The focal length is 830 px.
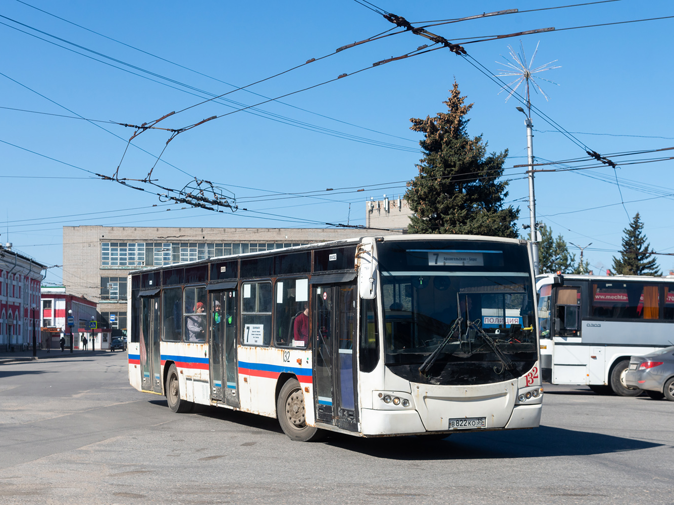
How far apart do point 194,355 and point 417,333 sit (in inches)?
264

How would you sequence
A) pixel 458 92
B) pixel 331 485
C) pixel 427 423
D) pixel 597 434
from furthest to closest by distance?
pixel 458 92
pixel 597 434
pixel 427 423
pixel 331 485

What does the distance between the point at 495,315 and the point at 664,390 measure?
1168cm

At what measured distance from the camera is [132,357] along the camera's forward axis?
19.2 m

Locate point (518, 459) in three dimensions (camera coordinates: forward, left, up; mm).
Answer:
(10226, -2231, -2547)

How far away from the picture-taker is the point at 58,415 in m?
16.5

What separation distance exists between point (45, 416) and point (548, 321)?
44.4 feet

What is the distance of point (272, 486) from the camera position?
845 centimetres

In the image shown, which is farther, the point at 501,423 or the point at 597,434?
the point at 597,434

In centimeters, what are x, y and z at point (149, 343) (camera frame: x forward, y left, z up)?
(1812, 407, -198)

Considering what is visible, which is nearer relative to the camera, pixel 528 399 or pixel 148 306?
pixel 528 399

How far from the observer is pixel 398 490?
8254mm

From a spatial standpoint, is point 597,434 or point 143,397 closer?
point 597,434

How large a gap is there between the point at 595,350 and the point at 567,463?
44.4 feet

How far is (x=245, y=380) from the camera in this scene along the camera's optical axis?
13.6m

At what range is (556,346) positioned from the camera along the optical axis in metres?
22.9

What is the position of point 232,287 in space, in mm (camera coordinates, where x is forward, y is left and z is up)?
(14396, 1801, -609)

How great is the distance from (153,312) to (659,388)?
12.2 meters

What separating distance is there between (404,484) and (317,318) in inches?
137

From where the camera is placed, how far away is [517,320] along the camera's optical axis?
35.1 ft

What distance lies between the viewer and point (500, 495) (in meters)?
7.83

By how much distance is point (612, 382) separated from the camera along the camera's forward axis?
2262 centimetres

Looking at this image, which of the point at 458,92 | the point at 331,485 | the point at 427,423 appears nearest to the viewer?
the point at 331,485
